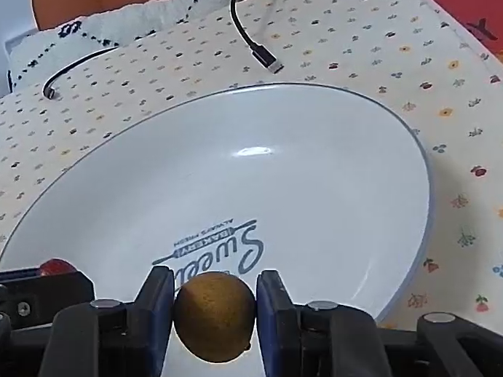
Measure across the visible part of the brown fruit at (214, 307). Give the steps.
True size ≈ 2.2 cm
Edges: (214, 271), (214, 362)
Size in the image = 362 - 271 = 91 px
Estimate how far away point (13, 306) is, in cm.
16.4
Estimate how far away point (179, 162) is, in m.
0.315
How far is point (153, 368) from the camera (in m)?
0.095
